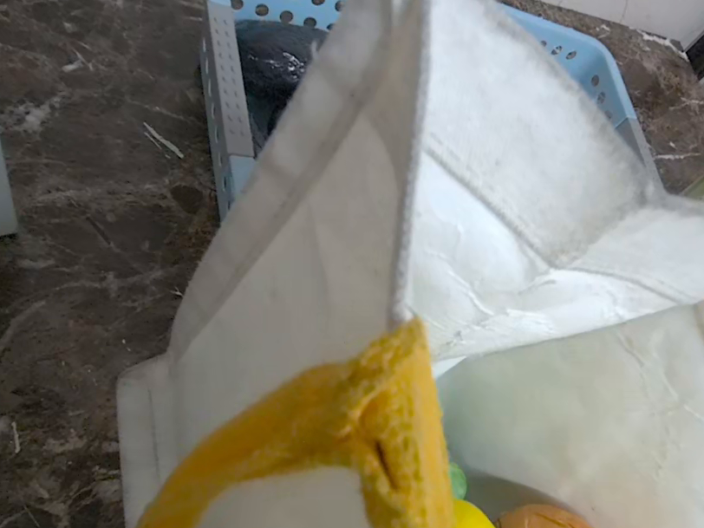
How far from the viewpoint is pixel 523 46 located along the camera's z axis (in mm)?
108

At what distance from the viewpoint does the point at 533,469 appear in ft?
0.81

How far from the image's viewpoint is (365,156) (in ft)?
0.34

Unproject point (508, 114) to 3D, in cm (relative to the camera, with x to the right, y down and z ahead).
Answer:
(3.1, -2.6, 11.4)

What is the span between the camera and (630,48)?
653 millimetres

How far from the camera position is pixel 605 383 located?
21.2cm

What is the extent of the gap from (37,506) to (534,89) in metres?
0.24

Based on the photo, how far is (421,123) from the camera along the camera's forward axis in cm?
9.6

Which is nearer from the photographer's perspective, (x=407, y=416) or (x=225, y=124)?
(x=407, y=416)

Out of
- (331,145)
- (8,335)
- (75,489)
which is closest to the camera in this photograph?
(331,145)

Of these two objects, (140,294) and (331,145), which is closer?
(331,145)

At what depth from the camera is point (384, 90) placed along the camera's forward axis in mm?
102

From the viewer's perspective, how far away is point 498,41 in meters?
0.11

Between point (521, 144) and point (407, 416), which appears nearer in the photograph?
point (407, 416)

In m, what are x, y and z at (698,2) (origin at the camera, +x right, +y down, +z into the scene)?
(0.413, -0.287, 0.689)

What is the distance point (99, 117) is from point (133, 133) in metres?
0.02

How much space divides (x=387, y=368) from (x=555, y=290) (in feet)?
0.36

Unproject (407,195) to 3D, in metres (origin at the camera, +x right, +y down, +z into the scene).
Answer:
(0.009, -0.010, 0.095)

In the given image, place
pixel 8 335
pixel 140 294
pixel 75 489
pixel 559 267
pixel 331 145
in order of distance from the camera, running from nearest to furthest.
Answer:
pixel 331 145
pixel 559 267
pixel 75 489
pixel 8 335
pixel 140 294

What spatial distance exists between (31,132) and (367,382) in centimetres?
30.4

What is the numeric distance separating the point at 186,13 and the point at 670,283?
34.2 centimetres

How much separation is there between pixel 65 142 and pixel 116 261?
67 mm

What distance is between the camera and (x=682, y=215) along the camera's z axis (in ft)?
0.44
